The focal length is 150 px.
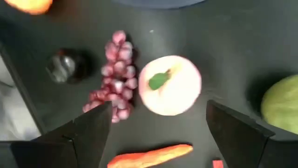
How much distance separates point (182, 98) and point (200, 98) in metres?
0.076

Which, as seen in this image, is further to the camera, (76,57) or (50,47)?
(50,47)

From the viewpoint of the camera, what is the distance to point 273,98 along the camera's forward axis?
0.168m

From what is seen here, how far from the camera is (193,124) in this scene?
234mm

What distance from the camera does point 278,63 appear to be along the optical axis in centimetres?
19.2

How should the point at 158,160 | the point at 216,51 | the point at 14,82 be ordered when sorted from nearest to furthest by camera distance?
the point at 216,51, the point at 158,160, the point at 14,82

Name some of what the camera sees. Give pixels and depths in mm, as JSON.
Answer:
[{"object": "green leaf", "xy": [158, 81], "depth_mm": 156}]

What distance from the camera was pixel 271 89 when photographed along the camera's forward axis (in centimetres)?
17.9

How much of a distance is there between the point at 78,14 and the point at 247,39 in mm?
258

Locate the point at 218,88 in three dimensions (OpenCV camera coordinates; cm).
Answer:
(10.2, 0.7, 21.6)

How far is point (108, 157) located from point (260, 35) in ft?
1.023

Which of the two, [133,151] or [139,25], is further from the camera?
[133,151]

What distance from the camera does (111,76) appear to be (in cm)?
21.6

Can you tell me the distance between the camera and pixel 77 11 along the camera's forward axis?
0.819 feet

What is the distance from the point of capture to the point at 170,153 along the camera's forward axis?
234 millimetres

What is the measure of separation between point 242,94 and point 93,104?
208 millimetres

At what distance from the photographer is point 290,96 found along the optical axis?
0.154 m

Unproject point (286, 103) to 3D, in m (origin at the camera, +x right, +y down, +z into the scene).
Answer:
(0.146, 0.021, 0.157)
